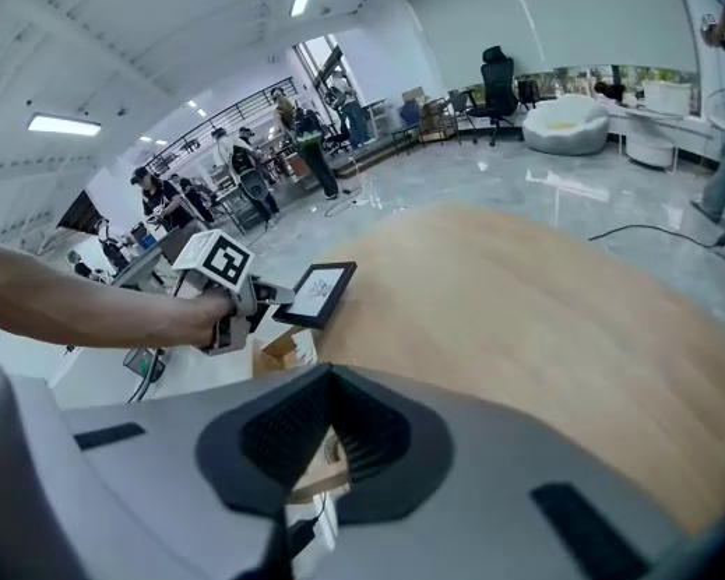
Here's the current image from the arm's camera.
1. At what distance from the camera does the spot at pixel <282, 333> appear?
~491 mm
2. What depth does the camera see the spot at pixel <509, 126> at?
~1999 mm
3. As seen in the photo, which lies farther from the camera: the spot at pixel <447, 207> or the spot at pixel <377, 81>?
the spot at pixel <377, 81>
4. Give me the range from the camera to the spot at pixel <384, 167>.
~2825 mm
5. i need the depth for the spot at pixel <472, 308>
~295 mm
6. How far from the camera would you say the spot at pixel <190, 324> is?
~209 mm
